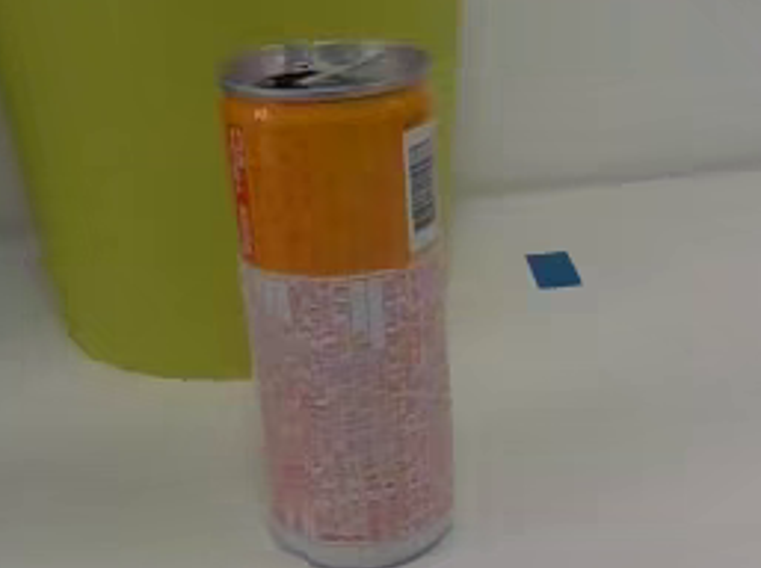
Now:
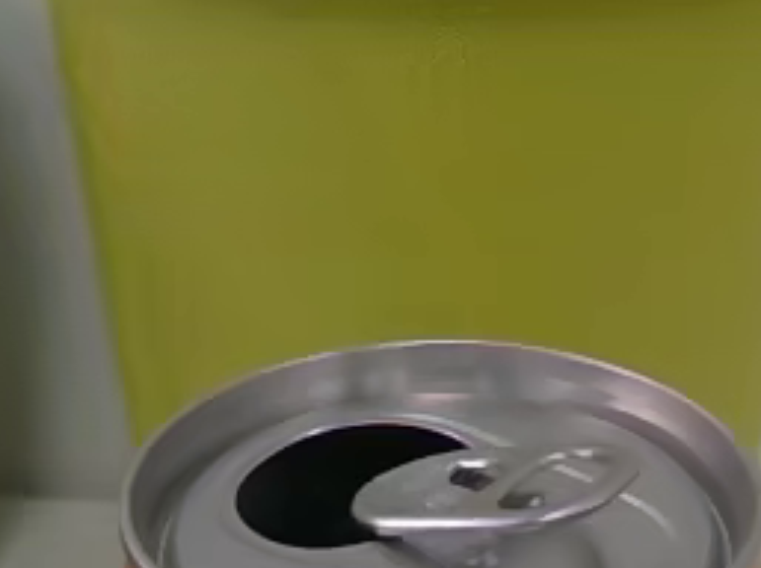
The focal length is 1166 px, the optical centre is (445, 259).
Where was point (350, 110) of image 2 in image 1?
out of view
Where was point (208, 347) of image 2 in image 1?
out of view
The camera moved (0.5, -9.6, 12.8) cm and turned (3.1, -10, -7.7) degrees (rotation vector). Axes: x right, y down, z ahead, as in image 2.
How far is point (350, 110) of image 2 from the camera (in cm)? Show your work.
In image 1: out of view, so can't triangulate
Estimated depth: about 20.4 cm
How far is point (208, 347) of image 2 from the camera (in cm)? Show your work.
In image 1: out of view, so can't triangulate
Estimated depth: about 24.1 cm
